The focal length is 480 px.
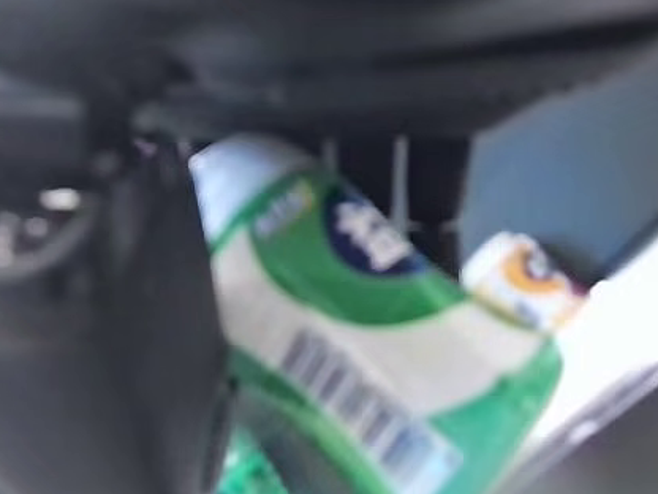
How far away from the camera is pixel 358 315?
8.0cm

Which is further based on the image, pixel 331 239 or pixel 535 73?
pixel 331 239

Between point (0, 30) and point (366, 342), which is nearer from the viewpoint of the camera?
point (0, 30)

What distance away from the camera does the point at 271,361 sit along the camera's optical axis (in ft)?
0.268

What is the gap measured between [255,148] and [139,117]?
3.3cm

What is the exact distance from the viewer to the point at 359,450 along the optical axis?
0.234 ft

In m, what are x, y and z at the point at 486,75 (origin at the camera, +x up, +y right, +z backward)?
(0.022, 0.020, -0.060)

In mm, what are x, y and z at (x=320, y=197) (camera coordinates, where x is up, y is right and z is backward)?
(10, -2, -94)

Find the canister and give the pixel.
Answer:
(363, 345)

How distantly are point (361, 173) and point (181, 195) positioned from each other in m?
0.080

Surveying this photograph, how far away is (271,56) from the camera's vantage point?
0.052 meters

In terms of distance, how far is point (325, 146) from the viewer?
12.6 cm

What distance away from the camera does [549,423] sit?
0.589 ft

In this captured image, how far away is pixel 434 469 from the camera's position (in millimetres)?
67

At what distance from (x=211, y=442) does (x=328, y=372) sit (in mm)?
20

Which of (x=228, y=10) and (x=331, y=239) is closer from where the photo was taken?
(x=228, y=10)

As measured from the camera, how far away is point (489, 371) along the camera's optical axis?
0.241 ft

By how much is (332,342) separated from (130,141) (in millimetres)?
42
